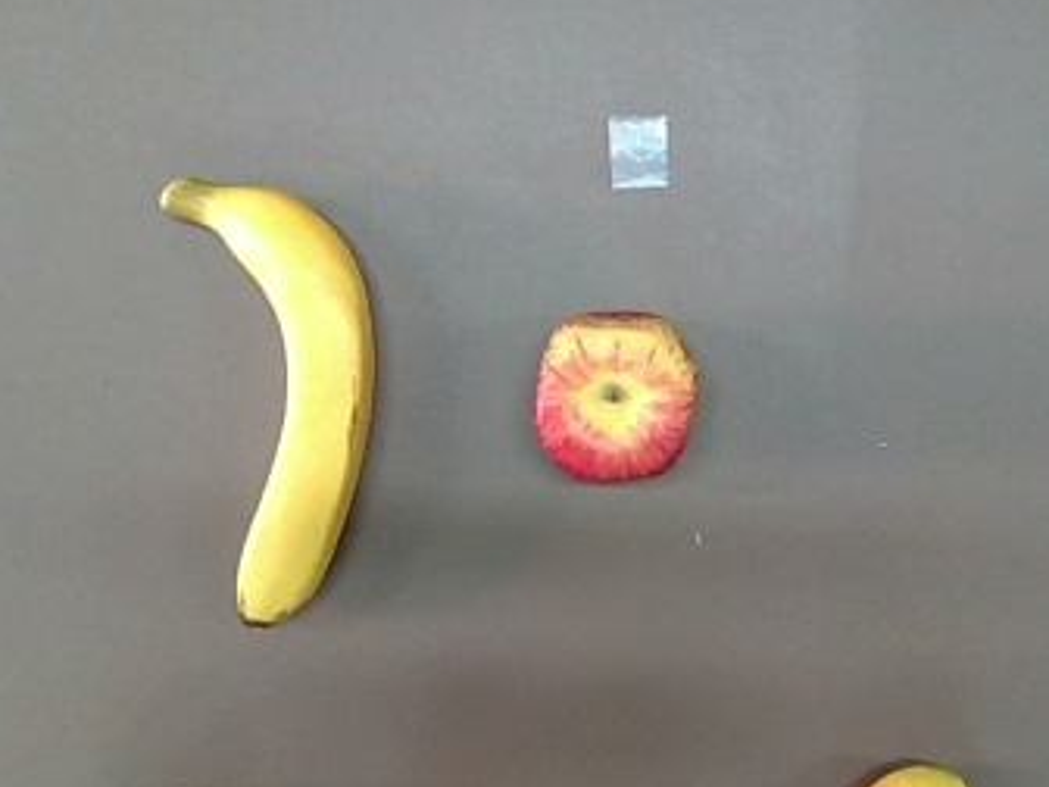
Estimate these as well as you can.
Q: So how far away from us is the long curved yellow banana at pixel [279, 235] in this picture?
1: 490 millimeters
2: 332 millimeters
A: 1: 490 millimeters
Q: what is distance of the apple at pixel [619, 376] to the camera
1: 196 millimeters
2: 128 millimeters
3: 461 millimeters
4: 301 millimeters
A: 3: 461 millimeters
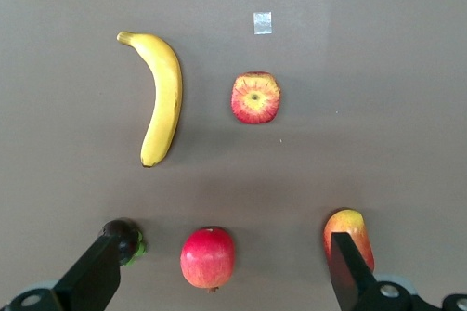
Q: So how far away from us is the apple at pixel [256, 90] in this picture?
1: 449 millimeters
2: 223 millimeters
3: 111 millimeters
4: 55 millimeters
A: 1: 449 millimeters
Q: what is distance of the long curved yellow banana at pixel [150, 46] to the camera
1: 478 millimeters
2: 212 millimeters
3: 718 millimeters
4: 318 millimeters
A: 1: 478 millimeters
